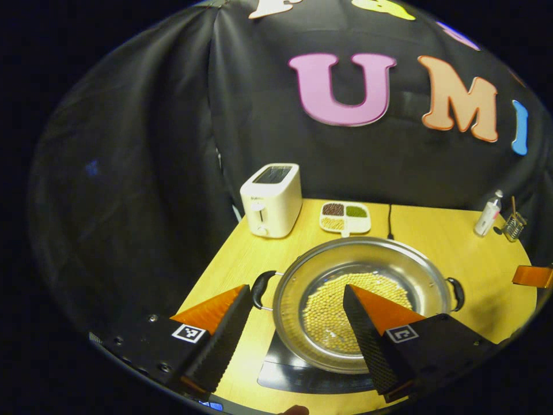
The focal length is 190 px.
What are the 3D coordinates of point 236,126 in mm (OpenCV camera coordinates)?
(-149, -323, 587)

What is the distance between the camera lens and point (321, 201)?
66.1 centimetres

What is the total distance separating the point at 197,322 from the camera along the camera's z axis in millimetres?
73

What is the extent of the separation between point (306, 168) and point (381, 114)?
321 mm

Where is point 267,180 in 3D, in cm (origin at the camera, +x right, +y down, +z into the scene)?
(-2.6, -8.8, 51.6)

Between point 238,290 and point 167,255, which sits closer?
point 238,290

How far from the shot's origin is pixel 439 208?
50.4 cm

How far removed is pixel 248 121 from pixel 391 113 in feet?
1.52

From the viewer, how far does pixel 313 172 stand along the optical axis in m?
0.61

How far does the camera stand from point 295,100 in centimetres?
47.8

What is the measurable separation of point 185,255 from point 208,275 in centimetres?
24.1

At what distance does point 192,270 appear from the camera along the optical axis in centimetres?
63.1

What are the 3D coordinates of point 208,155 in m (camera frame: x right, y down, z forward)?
(-0.263, -0.224, 0.649)

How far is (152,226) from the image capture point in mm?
465

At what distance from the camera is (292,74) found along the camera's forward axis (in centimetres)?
42.7

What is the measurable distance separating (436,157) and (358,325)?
2.057ft

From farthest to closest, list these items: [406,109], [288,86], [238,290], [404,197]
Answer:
[404,197], [288,86], [406,109], [238,290]

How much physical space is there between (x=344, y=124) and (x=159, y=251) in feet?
2.37

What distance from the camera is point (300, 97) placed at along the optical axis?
46.6 centimetres

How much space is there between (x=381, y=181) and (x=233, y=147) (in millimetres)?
543

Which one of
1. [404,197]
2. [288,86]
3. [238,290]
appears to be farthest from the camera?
[404,197]

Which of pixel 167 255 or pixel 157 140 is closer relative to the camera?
pixel 157 140

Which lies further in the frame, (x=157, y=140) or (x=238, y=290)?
(x=157, y=140)
